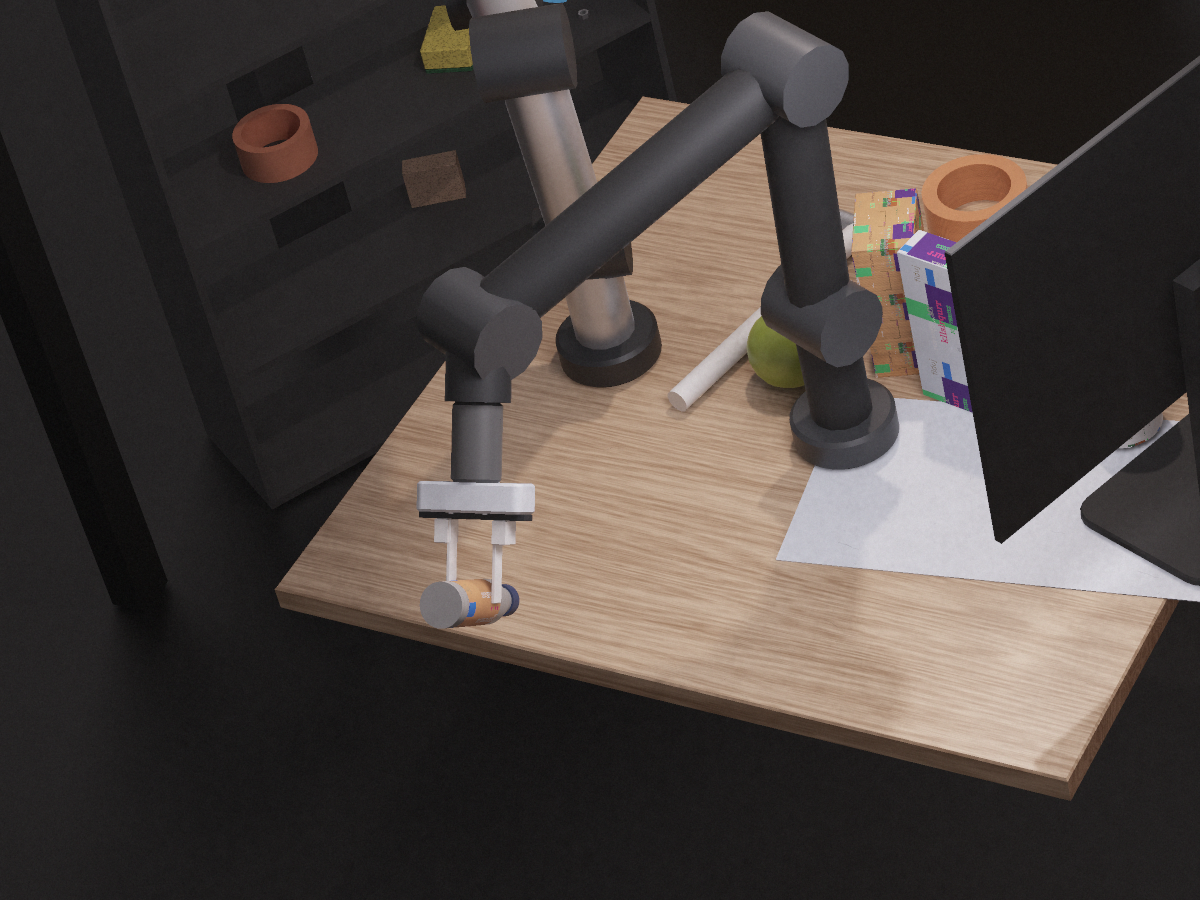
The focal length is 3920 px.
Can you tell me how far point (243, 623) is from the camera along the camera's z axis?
16.275ft

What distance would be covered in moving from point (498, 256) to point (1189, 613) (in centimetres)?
122.1

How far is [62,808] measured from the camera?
4.779 meters

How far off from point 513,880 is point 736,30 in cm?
135.9

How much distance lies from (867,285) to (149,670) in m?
1.469

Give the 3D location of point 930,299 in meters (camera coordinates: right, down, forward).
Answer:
(0.315, -0.143, 3.735)

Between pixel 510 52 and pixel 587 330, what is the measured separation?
40.8 centimetres

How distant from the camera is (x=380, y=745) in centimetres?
475.2

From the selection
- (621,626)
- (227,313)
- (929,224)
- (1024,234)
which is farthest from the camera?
(227,313)

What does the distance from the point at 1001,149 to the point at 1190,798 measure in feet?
4.058

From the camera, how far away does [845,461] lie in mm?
3773

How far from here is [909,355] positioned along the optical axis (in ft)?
12.636

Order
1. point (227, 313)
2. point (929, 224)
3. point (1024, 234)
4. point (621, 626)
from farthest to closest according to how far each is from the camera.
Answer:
point (227, 313)
point (929, 224)
point (621, 626)
point (1024, 234)

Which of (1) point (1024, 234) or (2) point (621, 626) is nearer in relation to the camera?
(1) point (1024, 234)

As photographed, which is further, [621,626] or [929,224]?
[929,224]

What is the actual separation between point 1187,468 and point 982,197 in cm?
48.6

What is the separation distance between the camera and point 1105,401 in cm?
347.7

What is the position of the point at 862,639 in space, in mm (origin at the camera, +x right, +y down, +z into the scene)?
(242, 174, 3612)

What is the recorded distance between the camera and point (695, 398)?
12.758 feet

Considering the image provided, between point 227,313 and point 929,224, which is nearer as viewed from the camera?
point 929,224

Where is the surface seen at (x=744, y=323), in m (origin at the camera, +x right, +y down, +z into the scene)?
(0.145, -0.127, 3.939)

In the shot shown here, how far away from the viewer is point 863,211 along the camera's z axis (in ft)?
12.497

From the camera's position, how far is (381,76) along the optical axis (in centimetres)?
502.5
